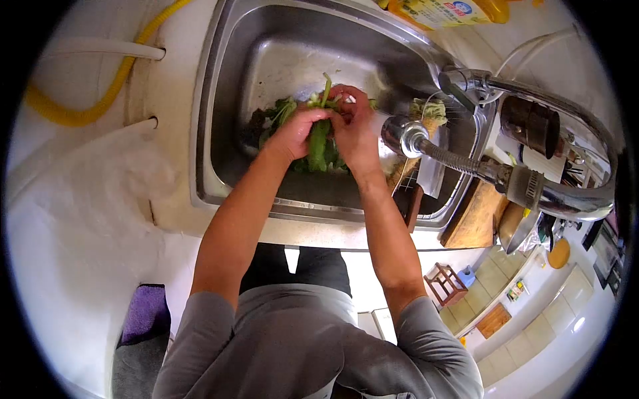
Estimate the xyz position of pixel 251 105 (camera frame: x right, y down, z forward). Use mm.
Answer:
(-172, -243, 470)

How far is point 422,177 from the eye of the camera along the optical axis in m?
0.471

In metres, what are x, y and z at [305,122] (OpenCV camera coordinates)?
(-0.022, -0.128, 0.323)

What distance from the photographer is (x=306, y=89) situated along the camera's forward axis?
489 millimetres

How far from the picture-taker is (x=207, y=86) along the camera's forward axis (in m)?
0.266

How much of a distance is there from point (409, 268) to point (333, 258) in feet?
1.191

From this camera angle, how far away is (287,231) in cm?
44.3

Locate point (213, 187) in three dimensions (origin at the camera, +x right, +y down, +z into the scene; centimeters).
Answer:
(-20.4, -2.3, 35.9)

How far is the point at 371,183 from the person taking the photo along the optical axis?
1.012 ft

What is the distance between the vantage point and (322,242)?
0.471 m

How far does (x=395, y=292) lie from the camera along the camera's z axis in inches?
13.05

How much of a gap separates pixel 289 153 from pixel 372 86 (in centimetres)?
35.1

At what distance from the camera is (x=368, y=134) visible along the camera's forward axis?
0.296 metres

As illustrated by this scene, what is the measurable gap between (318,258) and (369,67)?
0.611 m

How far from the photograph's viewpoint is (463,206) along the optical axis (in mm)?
491
